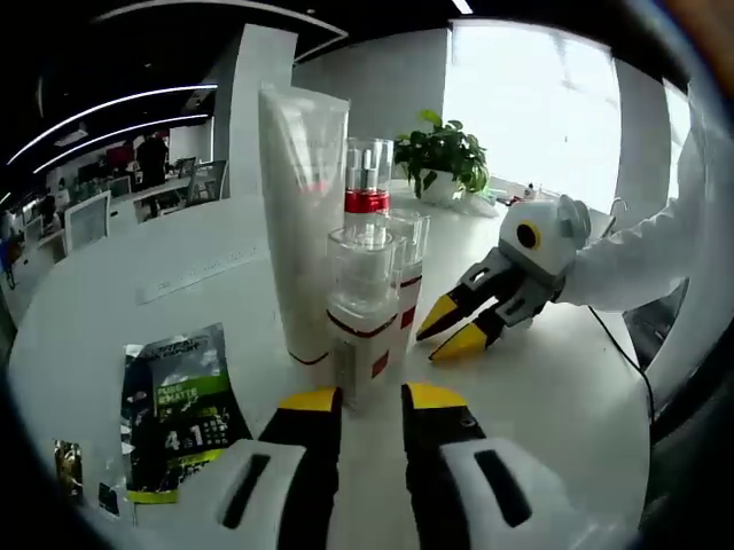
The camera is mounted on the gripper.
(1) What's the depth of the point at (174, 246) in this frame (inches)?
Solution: 14.3 inches
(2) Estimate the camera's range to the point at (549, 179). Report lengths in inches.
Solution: 62.3 inches
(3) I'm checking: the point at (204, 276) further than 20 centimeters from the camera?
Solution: Yes
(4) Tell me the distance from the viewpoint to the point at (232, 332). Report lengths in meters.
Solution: 0.200 meters
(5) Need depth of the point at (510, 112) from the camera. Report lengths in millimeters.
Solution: 1561 millimeters
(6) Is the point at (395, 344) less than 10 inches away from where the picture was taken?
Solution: Yes
